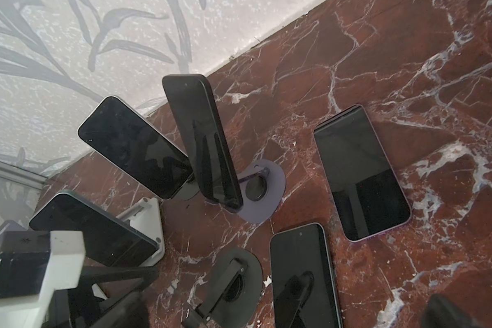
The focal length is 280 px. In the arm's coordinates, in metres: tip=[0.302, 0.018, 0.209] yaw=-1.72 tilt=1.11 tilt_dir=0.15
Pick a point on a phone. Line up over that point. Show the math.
Phone: at (373, 209)
Where the gripper would land: (402, 325)
Error right in the picture ≈ -0.007 m
Error up in the picture ≈ 0.096 m
Picture right, in the arm's axes = (cos(yaw), sin(yaw)) = (cos(-1.72), sin(-1.72)) = (-0.149, -0.989)
Picture up, in the arm's axes = (-sin(yaw), cos(yaw)) = (0.989, -0.149)
Move = error right × picture right + error up × picture up = -0.007 × (-0.149, -0.989) + 0.096 × (0.989, -0.149) = (0.096, -0.007) m
Goal = tip + move = (0.302, 0.018) + (0.096, -0.007) = (0.398, 0.011) m
Length of the move = √(0.096² + (-0.007)²) = 0.096 m
Lined up already (within 0.02 m)? 0.096 ≥ 0.02, so no
